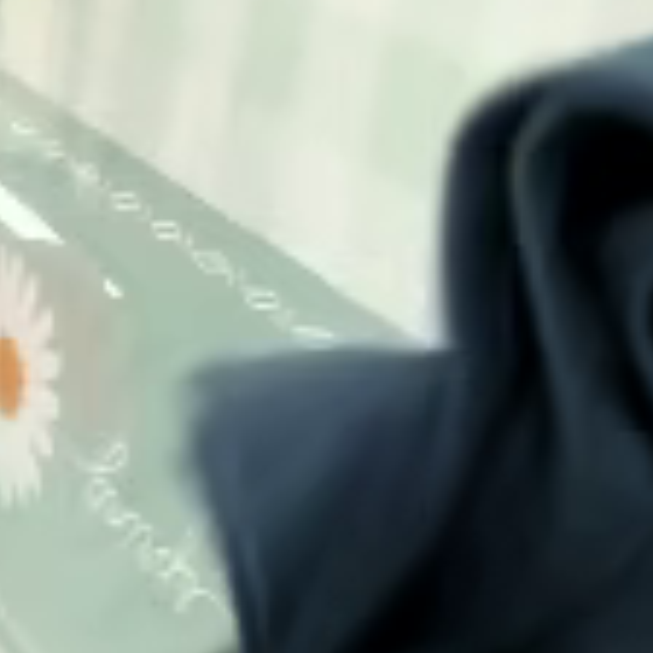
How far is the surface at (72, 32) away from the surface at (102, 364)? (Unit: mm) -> 143 millimetres
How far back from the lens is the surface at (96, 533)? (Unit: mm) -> 585 millimetres
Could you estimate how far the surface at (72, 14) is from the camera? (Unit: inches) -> 22.8 inches
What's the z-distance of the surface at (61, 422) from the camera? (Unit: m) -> 0.611 metres
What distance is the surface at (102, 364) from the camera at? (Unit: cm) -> 57.1 centimetres
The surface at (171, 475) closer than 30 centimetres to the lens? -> No
